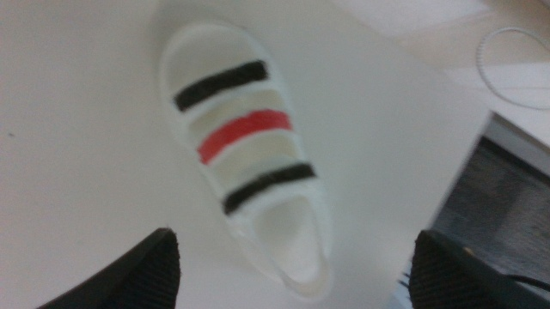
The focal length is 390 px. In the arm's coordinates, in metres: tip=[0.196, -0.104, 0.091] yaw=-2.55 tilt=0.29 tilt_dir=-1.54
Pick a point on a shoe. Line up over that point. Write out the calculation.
Shoe: at (247, 163)
Spot straight below the gripper: (269, 216)
Gap right in the picture ≈ -0.009 m
Gap up in the picture ≈ 0.023 m
Picture right, in the arm's axes = (cos(yaw), sin(yaw)) = (cos(-2.55), sin(-2.55)) = (-0.830, -0.558)
Picture up, in the arm's axes = (-sin(yaw), cos(yaw)) = (0.558, -0.830)
Move = gap right × picture right + gap up × picture up = -0.009 × (-0.830, -0.558) + 0.023 × (0.558, -0.830) = (0.020, -0.014) m
New position = tip + move = (0.196, -0.104) + (0.020, -0.014) = (0.216, -0.118) m
Length of the move = √(0.020² + (-0.014)²) = 0.024 m
Already lined up (within 0.02 m)? 0.024 ≥ 0.02, so no
